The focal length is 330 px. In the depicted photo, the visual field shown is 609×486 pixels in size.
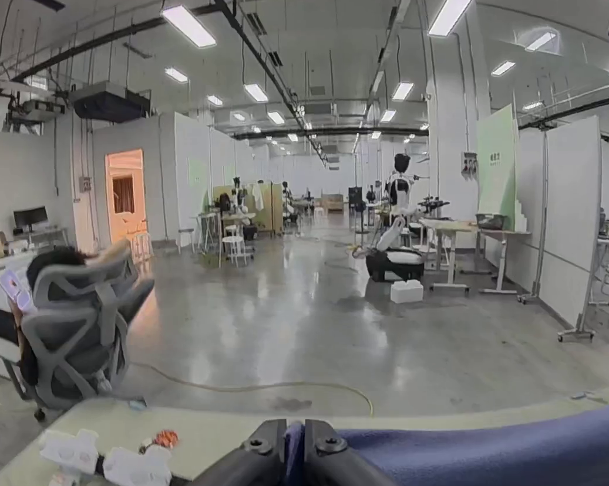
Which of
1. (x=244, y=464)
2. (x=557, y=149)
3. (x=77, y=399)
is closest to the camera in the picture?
(x=244, y=464)

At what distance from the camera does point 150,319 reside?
2.920 m

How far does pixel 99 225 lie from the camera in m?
6.382

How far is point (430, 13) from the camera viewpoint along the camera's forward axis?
486.8 cm

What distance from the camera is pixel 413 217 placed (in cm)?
409.6

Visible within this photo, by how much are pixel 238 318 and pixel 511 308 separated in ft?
8.603

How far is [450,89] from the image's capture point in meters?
5.183

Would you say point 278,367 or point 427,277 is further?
point 427,277

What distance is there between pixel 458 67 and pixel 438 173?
6.733 ft

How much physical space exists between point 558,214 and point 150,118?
702.9cm

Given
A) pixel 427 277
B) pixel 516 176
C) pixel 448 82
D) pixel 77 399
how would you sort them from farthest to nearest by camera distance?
1. pixel 448 82
2. pixel 427 277
3. pixel 516 176
4. pixel 77 399

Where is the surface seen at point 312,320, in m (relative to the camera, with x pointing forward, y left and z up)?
(2.778, -0.072, -0.659)

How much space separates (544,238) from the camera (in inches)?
109.19

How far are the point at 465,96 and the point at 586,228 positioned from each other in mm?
3979

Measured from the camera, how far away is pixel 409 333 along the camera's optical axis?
241.9cm

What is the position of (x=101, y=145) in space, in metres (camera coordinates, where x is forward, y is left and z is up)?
(6.283, 4.418, 2.271)

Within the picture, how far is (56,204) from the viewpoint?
5.888 meters

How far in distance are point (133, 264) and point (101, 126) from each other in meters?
7.080

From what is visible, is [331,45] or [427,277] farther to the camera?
[331,45]

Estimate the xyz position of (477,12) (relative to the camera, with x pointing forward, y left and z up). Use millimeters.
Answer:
(4734, -3176, 4375)

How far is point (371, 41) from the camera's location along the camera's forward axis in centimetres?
599.9

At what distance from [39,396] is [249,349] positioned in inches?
59.25

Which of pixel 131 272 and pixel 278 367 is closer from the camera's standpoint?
pixel 131 272
